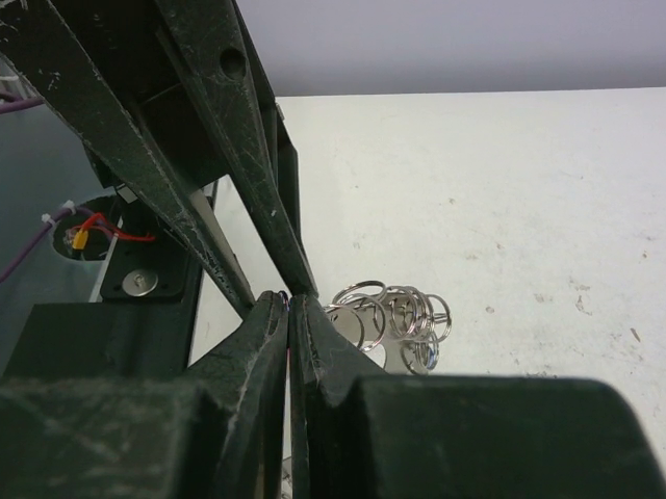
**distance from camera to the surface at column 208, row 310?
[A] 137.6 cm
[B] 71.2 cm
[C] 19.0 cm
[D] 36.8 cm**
[D] 36.8 cm

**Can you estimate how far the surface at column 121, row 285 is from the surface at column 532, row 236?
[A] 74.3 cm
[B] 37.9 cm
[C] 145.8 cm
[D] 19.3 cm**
[B] 37.9 cm

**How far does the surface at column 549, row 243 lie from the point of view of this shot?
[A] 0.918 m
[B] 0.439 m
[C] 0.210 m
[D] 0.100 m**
[B] 0.439 m

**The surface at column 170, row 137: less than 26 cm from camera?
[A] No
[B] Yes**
[B] Yes

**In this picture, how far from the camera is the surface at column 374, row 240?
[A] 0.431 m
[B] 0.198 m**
[A] 0.431 m

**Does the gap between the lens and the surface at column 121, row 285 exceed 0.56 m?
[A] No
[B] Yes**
[A] No

